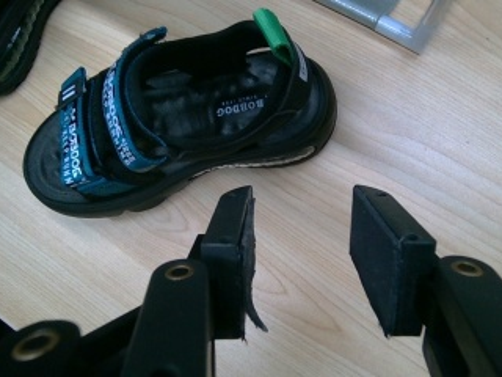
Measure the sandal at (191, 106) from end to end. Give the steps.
Actual span ~ 18.2 cm
Opposite edges: (24, 158), (319, 67)
Span in pixels = sqrt((319 - 24)**2 + (158 - 67)**2) = 309 px
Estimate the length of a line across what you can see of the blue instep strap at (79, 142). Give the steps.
Actual span ~ 5.9 cm
Opposite edges: (60, 93), (101, 195)
Span in pixels = sqrt((101 - 60)**2 + (195 - 93)**2) = 110 px
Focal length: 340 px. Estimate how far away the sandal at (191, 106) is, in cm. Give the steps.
Distance from the camera = focal length * actual span / span in pixels = 340 * 18.2 / 309 = 20.0 cm
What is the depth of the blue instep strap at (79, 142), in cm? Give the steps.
Distance from the camera = focal length * actual span / span in pixels = 340 * 5.9 / 110 = 18.2 cm
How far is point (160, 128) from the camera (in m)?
0.21
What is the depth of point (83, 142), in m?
0.17
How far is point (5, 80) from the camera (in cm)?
23.9
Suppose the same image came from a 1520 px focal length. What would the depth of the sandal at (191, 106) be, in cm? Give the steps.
Distance from the camera = focal length * actual span / span in pixels = 1520 * 18.2 / 309 = 89.5 cm
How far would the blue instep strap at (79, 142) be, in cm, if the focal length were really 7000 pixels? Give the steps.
Distance from the camera = focal length * actual span / span in pixels = 7000 * 5.9 / 110 = 375.5 cm
